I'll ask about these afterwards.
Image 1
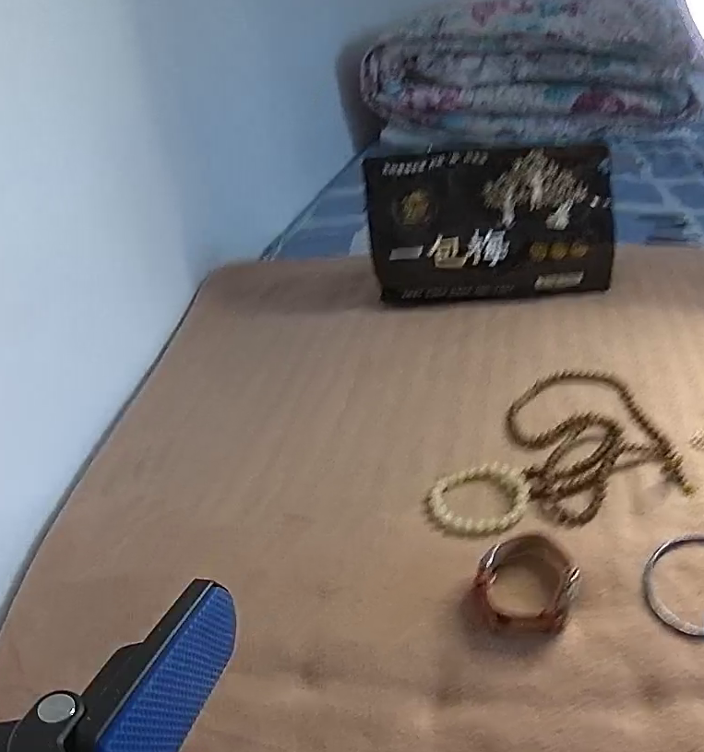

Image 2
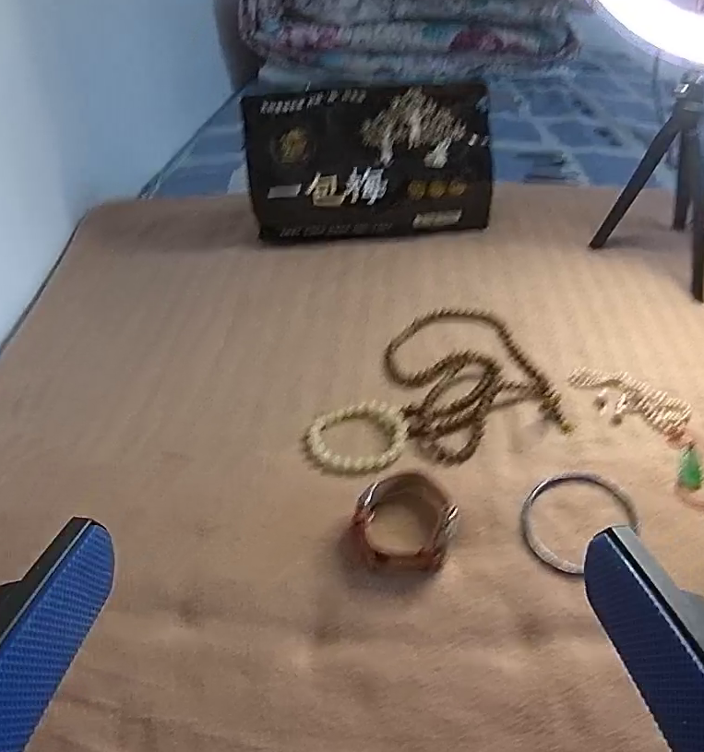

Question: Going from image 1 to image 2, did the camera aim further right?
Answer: yes

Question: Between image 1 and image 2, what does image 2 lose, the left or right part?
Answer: left

